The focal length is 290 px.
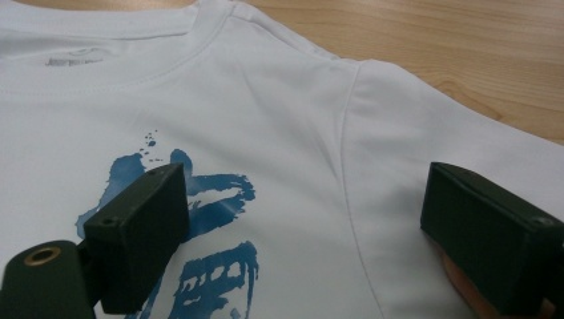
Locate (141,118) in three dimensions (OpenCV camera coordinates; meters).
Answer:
(-0.061, -0.018, 0.127)

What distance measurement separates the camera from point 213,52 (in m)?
0.147

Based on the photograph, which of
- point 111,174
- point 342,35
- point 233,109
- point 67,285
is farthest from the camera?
point 342,35

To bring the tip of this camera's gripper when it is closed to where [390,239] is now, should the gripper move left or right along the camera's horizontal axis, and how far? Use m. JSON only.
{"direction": "right", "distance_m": 0.024}

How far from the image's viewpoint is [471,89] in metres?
0.136

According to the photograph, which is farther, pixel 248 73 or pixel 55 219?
pixel 248 73

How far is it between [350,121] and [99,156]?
0.348ft

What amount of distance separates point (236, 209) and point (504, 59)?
155 mm

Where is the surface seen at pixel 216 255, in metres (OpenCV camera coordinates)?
(-0.019, 0.028, 0.084)

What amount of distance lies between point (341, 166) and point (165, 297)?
7.4 centimetres

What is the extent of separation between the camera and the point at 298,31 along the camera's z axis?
15.6 cm

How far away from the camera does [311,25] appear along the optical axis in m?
0.158

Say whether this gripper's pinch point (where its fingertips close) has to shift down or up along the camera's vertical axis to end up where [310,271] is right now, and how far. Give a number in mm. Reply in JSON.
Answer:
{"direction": "down", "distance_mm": 31}

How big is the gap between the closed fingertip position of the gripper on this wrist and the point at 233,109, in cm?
4.5

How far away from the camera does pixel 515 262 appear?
0.197ft

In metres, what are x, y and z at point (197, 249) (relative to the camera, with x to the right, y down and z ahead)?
(-0.025, 0.027, 0.085)

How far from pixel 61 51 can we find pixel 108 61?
27 millimetres

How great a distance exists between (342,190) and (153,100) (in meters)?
0.093

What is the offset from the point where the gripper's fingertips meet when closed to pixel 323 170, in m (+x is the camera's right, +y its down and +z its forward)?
(0.008, -0.002, 0.001)

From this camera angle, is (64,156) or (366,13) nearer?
(64,156)

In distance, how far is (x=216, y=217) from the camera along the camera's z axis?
0.294 feet

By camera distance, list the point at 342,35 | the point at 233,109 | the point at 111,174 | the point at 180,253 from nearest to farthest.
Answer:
the point at 180,253, the point at 111,174, the point at 233,109, the point at 342,35

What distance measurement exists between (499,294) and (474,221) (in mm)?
16

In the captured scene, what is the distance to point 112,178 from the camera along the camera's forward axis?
102 millimetres

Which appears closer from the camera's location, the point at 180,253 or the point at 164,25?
the point at 180,253

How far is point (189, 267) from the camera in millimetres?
83

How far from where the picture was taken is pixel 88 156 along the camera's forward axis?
4.62 inches
